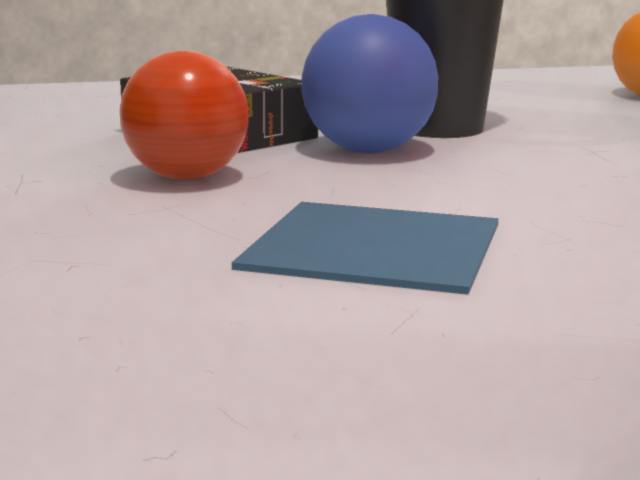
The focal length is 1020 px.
Could you tell me how far apart the tile at [373, 247] and the ball at [370, 83] really are?
Answer: 13.7 centimetres
Give me the depth of pixel [434, 260].
Answer: 34.7 centimetres
What is the depth separation between the tile at [373, 247] and pixel [90, 46], the farther of the two?
Answer: 272.7 centimetres
Where along the depth axis is the ball at [370, 83], counting from the camera?
Answer: 47.4 centimetres
Can you tell how far pixel [168, 235] is from the camera?
Answer: 38.0 centimetres
Need the farther of pixel [18, 220] and pixel [595, 28] from the camera.
Answer: Pixel [595, 28]
Which of pixel [217, 40] or pixel [163, 137] is the shorter distance from the camera?
Answer: Pixel [163, 137]
